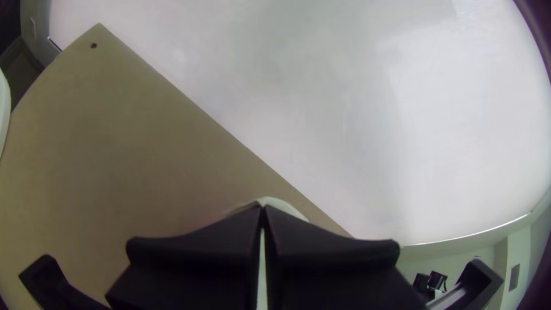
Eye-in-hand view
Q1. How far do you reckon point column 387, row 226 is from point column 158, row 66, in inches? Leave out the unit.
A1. 37.9

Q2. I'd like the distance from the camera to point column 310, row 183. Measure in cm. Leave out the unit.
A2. 54.1

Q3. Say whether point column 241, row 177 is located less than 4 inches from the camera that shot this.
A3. no

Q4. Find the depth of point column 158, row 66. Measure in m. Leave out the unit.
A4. 0.307

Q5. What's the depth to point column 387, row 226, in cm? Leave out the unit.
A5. 70.4

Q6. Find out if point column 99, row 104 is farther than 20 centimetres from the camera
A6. no

